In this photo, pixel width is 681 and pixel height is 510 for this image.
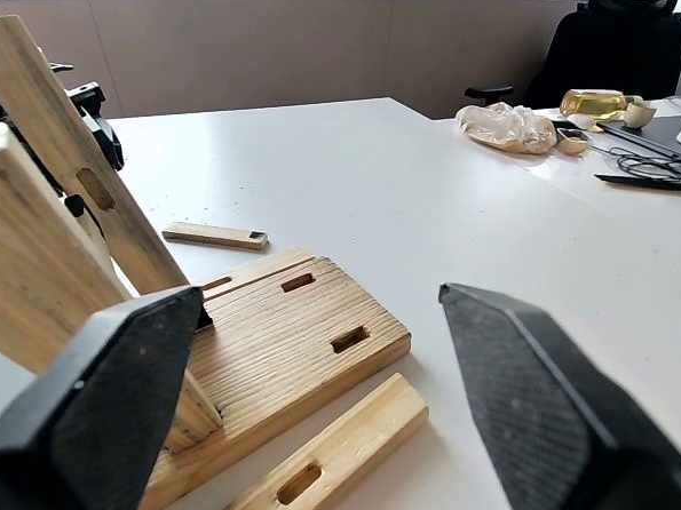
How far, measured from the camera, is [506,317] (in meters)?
0.071

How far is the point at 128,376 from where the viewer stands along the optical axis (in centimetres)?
6.5

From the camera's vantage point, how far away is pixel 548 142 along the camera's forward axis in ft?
2.172

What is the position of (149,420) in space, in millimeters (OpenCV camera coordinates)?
(-41, 35, 72)

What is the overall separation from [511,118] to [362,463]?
0.701 m

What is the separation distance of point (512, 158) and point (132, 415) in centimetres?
72.0

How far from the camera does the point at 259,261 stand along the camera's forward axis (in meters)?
0.352

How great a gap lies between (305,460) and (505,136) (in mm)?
677

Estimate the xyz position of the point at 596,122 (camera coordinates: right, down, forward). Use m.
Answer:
(0.555, -0.285, 0.779)

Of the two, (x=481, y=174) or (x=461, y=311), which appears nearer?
(x=461, y=311)

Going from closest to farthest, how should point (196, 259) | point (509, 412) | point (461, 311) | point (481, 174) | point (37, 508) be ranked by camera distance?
1. point (37, 508)
2. point (509, 412)
3. point (461, 311)
4. point (196, 259)
5. point (481, 174)

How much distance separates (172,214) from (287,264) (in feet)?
0.740

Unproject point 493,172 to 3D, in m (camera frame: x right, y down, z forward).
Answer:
(0.262, -0.141, 0.609)

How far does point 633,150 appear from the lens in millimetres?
688

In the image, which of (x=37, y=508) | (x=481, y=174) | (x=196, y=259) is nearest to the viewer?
(x=37, y=508)

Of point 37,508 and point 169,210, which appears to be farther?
point 169,210

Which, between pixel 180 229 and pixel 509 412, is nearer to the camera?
pixel 509 412

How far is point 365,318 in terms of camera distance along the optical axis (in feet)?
0.969

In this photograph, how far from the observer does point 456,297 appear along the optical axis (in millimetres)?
94

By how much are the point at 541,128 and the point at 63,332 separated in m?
0.776

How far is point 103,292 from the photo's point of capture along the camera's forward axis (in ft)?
0.378

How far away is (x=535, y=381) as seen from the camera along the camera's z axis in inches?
2.42

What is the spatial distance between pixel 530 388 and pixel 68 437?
0.255 feet
